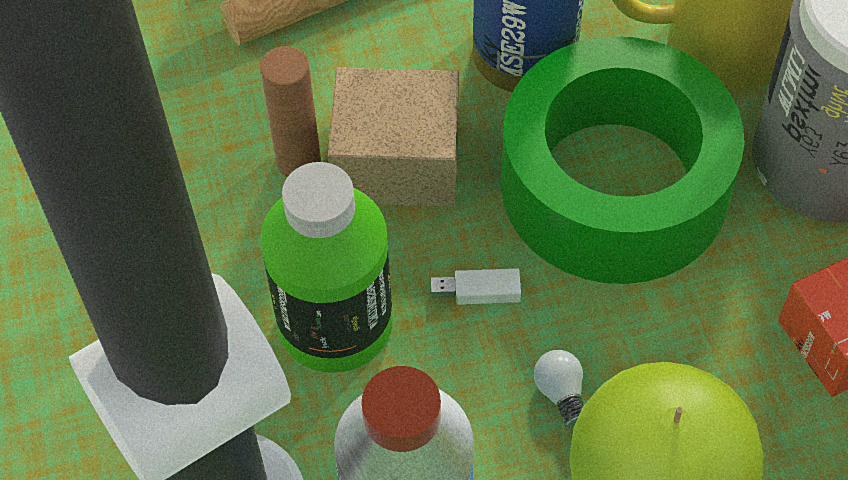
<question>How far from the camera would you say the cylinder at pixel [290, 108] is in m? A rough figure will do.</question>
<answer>0.74 m</answer>
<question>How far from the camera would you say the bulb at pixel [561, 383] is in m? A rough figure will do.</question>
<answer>0.71 m</answer>
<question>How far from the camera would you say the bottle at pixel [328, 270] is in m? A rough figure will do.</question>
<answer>0.66 m</answer>
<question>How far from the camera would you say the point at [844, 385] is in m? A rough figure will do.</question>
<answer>0.72 m</answer>
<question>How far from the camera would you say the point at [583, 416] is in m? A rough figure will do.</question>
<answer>0.66 m</answer>
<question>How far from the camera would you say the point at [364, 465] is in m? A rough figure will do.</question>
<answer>0.60 m</answer>
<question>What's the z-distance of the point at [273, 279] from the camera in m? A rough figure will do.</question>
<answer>0.68 m</answer>
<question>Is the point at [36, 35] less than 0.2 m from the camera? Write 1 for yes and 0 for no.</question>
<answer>0</answer>
